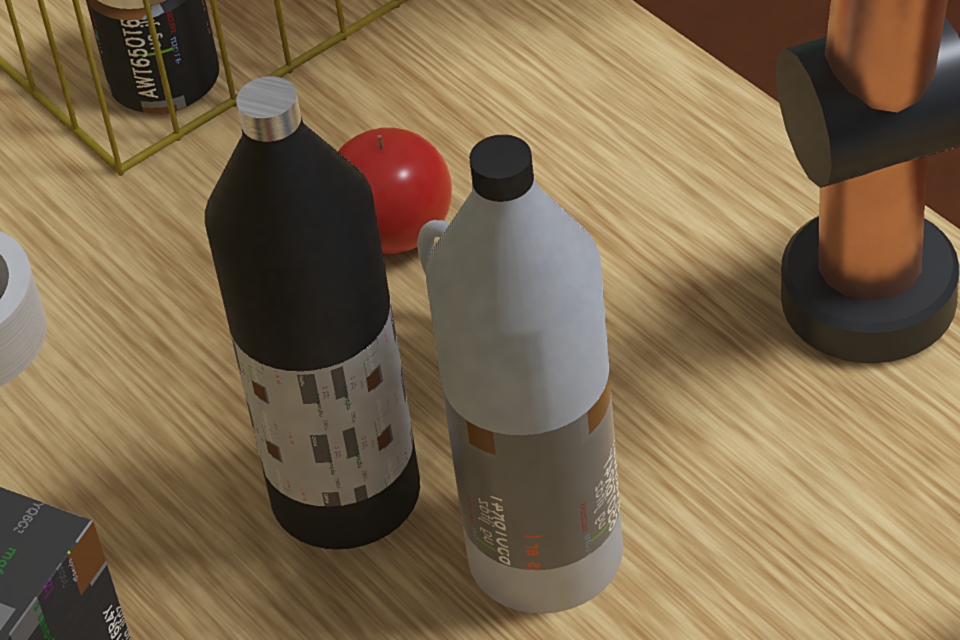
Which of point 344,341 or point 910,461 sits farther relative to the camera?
point 910,461

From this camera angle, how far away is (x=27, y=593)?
4.220 feet

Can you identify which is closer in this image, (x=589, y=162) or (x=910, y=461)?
(x=910, y=461)

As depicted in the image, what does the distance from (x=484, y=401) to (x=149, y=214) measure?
0.438 m

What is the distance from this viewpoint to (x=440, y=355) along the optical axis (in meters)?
1.340

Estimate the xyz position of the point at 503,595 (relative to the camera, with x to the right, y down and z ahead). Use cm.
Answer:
(1.3, 15.2, 145.7)

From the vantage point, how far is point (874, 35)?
137.8 centimetres

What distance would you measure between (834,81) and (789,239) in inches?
8.70

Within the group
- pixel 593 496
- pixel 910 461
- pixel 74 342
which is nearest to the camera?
pixel 593 496

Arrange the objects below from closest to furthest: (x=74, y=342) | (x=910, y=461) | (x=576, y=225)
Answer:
(x=576, y=225)
(x=910, y=461)
(x=74, y=342)

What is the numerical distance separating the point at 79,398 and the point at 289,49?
32.4 centimetres

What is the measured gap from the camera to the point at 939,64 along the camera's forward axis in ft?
4.699

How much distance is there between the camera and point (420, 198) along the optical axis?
160.7 centimetres

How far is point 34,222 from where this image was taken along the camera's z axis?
1700 mm

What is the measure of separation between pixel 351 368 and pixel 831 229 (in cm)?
30.8

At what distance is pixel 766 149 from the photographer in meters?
1.687

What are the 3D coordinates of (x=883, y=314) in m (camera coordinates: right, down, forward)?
(0.235, -0.003, 1.537)

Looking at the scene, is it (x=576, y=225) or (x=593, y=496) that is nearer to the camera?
(x=576, y=225)

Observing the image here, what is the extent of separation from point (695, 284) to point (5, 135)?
1.582ft

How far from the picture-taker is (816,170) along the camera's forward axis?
57.66 inches

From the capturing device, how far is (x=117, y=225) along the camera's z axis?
66.61 inches

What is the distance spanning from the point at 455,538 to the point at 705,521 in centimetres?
14.2

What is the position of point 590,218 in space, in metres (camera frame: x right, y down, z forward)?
(0.070, -0.064, 1.659)
